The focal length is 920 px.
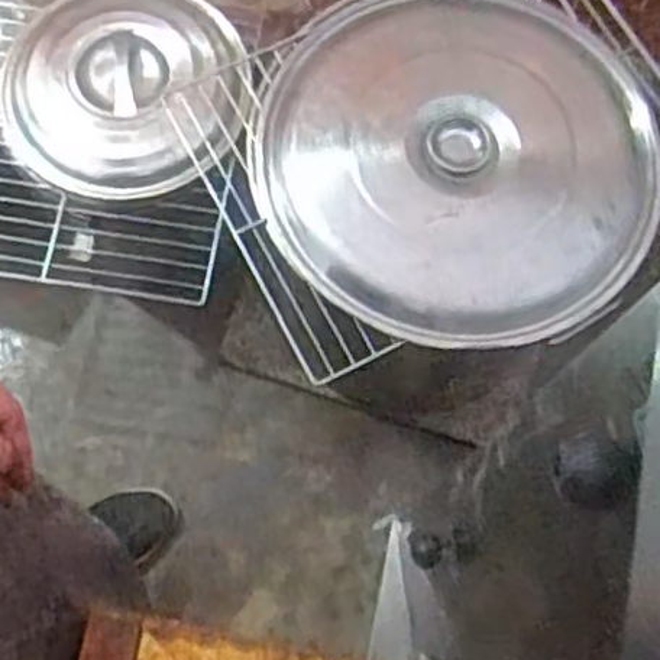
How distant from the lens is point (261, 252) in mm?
1043

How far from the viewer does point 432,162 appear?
1040 mm

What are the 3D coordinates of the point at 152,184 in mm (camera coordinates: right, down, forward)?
(-218, -180, 1134)

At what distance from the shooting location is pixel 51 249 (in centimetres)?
113.7

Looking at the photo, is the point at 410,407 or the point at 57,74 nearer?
the point at 57,74

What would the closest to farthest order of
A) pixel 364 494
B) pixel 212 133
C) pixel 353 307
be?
pixel 353 307 → pixel 212 133 → pixel 364 494

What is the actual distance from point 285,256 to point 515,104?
0.315m

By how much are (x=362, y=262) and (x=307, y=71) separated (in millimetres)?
246

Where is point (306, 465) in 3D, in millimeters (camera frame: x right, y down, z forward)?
(-36, 206, 1427)

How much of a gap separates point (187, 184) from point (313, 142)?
0.167 meters

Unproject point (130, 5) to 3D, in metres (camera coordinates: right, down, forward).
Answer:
(-0.257, -0.420, 1.178)

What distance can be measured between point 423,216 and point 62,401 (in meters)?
0.702

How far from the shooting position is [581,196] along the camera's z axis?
3.292 feet

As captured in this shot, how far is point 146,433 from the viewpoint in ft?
4.714

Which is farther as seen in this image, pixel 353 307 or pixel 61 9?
pixel 61 9

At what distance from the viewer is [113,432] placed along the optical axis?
56.39 inches

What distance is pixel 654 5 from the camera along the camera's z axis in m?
1.356

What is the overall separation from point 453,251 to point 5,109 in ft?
2.029

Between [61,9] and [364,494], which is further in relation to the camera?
[364,494]

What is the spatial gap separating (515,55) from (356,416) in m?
0.610

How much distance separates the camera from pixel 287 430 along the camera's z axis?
4.723ft

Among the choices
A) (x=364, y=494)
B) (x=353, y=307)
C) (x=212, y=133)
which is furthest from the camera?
(x=364, y=494)

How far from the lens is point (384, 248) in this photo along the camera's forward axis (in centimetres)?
102.5
